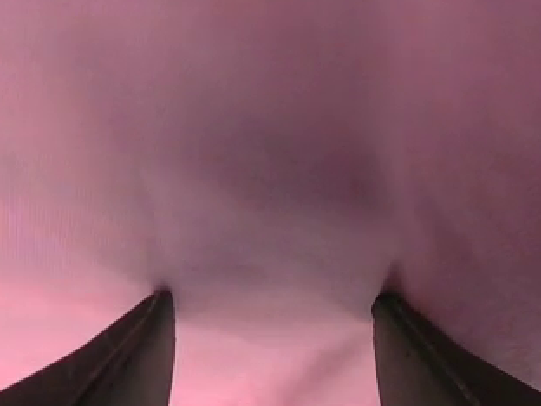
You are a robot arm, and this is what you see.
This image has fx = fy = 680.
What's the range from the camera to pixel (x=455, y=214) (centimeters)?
approximately 11.5 cm

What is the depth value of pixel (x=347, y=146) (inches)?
approximately 4.1 in

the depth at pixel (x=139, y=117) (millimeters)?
approximately 103 mm

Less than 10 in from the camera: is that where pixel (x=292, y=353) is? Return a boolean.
true

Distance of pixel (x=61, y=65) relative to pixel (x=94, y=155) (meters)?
approximately 0.019 m

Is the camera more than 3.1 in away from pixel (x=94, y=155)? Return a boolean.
true

